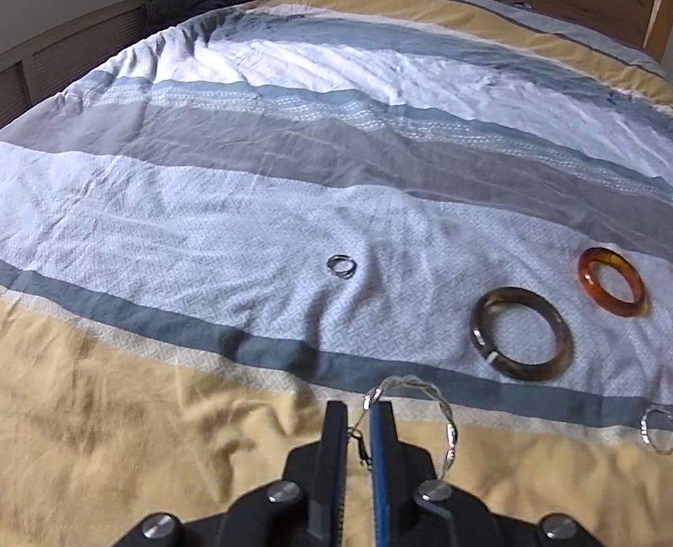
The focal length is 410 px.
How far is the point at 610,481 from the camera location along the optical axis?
7.19 inches

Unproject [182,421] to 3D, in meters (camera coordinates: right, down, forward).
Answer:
(-0.088, 0.082, 0.206)

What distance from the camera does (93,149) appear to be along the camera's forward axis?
1.370ft

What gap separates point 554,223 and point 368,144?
220mm

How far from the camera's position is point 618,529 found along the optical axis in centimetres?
16.0

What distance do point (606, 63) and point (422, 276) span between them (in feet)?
4.438

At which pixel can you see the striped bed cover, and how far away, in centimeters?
(168, 363), 23.2 centimeters

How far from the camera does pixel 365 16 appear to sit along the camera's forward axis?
1070 mm

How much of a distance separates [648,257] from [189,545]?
1.502 ft

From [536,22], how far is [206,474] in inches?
61.71

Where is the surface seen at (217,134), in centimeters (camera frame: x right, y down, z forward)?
(-14.4, -16.8, 45.2)

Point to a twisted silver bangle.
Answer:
(451, 426)

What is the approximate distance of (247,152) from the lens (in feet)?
1.380

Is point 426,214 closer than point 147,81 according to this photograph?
Yes

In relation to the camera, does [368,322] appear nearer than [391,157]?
Yes

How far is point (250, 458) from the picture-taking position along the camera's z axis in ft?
0.638

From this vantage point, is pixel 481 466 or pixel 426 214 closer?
pixel 481 466

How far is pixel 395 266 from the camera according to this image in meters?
0.300

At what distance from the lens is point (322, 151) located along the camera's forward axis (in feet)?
1.405
